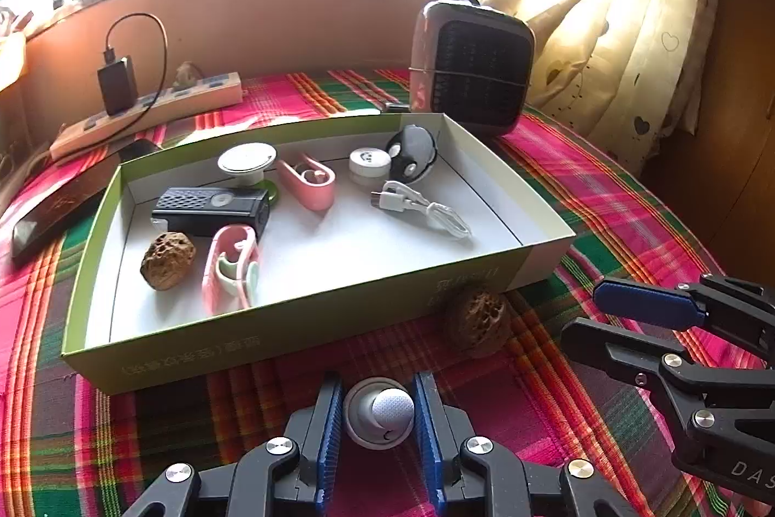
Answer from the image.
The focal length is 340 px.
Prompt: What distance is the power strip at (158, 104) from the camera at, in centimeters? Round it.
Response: 27 cm or so.

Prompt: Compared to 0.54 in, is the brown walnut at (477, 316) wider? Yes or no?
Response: Yes.

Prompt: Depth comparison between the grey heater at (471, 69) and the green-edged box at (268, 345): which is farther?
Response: I think the grey heater.

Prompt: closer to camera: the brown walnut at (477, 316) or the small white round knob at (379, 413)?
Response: Looks like the small white round knob.

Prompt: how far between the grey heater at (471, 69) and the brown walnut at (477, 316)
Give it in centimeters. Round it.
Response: It comes to 24 cm.

